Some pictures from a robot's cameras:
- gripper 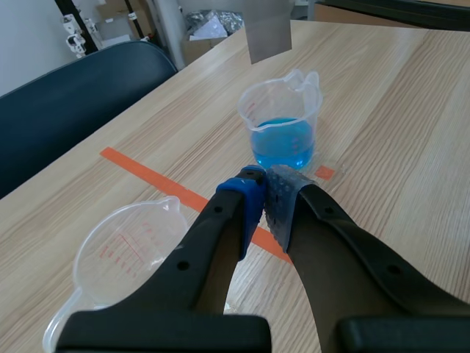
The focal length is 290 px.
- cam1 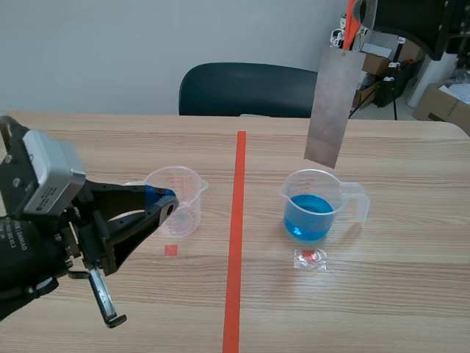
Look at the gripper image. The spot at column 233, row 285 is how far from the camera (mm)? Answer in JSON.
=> {"answer_mm": 276}
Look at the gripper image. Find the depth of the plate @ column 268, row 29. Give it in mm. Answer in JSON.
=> {"answer_mm": 267}
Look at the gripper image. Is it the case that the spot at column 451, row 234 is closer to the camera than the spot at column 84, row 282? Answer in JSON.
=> {"answer": false}
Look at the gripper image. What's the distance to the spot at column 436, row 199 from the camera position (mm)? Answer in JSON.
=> {"answer_mm": 299}
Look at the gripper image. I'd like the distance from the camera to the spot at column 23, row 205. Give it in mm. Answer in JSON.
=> {"answer_mm": 414}
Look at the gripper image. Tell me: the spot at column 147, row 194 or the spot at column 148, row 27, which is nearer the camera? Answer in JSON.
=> {"answer": "spot at column 147, row 194"}
